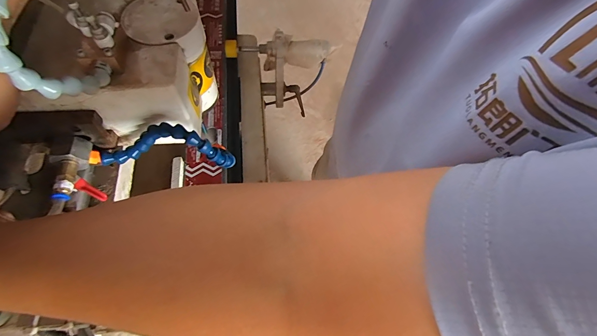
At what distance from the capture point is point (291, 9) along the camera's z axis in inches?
81.57

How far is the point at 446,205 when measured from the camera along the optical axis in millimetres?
103

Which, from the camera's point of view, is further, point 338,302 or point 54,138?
point 54,138

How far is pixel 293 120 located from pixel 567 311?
1.527 meters

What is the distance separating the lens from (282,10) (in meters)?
2.045

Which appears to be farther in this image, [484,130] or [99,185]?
[99,185]

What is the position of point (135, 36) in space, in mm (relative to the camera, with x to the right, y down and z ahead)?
(-163, -132, 297)

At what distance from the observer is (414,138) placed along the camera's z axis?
196 mm

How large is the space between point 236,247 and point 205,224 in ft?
0.075

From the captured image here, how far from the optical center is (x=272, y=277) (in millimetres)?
139

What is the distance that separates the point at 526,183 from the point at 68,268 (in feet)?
0.654

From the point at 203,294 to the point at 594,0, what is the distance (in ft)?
0.630

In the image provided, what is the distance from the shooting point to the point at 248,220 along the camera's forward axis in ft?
0.518

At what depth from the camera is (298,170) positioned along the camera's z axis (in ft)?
4.877

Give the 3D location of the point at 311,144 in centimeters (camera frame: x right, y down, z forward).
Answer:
(6.9, -12.0, 154.8)

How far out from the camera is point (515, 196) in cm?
9.2

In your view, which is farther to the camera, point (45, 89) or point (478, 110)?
point (45, 89)

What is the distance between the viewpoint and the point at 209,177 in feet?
1.818

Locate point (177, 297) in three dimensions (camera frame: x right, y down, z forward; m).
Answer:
(-0.057, 0.061, 0.139)

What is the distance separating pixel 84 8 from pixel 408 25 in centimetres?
33.9

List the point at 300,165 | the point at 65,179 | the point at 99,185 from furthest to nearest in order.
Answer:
the point at 300,165 → the point at 99,185 → the point at 65,179

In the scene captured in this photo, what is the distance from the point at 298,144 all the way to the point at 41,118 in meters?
1.291

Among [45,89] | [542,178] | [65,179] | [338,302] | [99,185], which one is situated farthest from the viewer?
[99,185]
